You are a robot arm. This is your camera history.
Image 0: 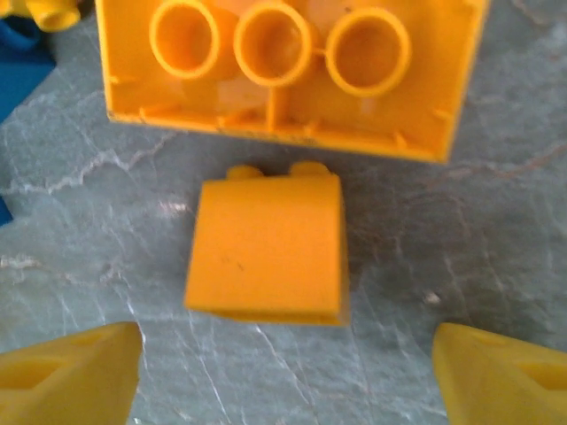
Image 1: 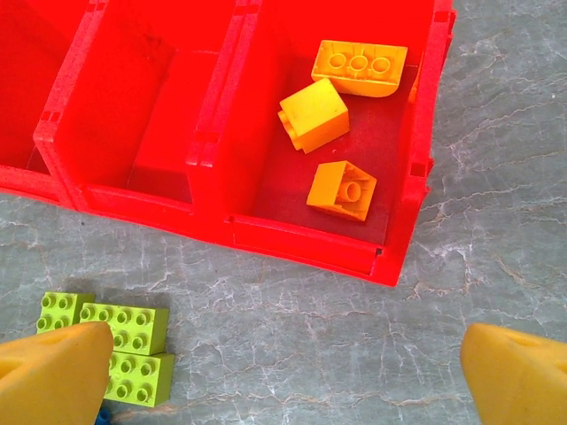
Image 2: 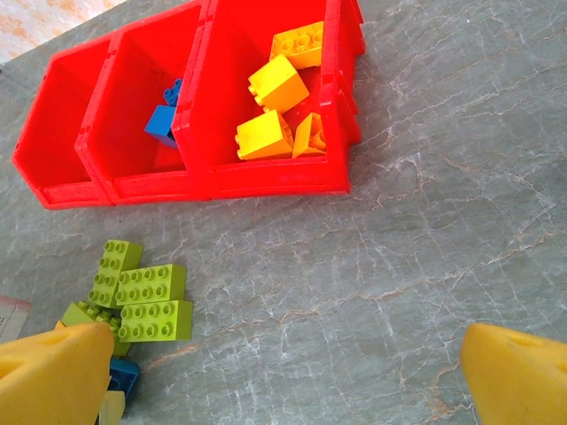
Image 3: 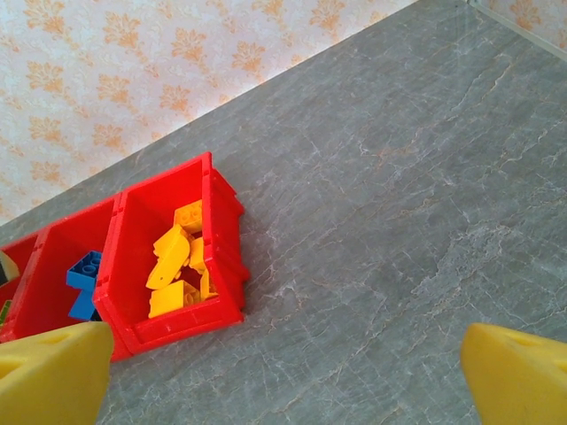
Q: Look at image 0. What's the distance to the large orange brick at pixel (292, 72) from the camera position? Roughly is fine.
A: I'd say 59 mm.
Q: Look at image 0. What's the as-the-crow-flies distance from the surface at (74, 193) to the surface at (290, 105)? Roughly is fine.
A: They're about 73 mm apart.
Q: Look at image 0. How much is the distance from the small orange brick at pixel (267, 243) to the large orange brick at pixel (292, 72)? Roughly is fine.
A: I get 33 mm.
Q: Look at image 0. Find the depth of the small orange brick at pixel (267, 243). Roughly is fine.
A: I'd estimate 71 mm.
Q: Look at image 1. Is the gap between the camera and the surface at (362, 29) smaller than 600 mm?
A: yep
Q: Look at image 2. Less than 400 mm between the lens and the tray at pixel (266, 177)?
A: yep
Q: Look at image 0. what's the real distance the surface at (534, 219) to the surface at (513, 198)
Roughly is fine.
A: The distance is about 7 mm.
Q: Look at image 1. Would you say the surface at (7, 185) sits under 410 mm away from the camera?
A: yep
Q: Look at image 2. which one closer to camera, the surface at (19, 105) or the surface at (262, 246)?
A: The surface at (262, 246), it seems.
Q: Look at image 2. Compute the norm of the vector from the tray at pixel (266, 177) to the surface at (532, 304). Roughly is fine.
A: They're about 187 mm apart.
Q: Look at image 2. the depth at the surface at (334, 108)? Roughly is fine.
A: Close to 213 mm.
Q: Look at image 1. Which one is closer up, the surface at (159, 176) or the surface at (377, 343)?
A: Pretty sure it's the surface at (377, 343).
